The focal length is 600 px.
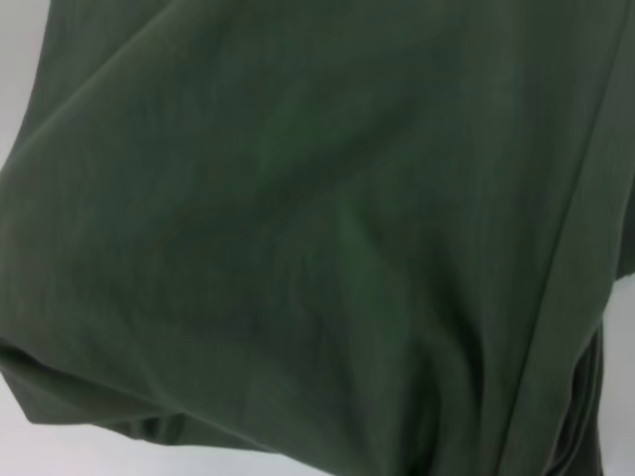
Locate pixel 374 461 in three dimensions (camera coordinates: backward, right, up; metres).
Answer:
(-0.227, 0.019, -0.083)

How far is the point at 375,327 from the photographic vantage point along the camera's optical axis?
0.226 m

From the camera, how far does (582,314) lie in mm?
204

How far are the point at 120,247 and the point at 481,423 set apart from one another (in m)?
0.156

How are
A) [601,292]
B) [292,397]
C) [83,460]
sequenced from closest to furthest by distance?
[601,292] < [292,397] < [83,460]

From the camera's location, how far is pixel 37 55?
322 mm

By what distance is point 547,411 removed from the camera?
208mm

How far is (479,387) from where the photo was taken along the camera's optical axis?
0.216 metres

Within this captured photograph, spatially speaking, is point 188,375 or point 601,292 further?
point 188,375

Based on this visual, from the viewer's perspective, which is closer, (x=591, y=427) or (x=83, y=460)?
(x=591, y=427)

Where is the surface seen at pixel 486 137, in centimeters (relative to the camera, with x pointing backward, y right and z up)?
(-21.3, 5.7, 3.6)

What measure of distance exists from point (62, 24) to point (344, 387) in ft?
0.728

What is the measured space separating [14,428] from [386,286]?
8.71 inches

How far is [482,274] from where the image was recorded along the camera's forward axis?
21.4 centimetres

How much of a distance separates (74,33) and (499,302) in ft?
0.764

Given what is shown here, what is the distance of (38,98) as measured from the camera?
295 millimetres

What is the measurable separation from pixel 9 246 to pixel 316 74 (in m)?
0.145

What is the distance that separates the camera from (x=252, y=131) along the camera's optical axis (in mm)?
243

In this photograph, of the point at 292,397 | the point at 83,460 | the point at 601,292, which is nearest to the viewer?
the point at 601,292

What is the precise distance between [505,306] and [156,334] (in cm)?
13.8

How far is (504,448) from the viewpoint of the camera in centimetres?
21.2

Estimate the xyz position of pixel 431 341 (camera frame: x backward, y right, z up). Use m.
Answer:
(-0.220, 0.039, -0.037)
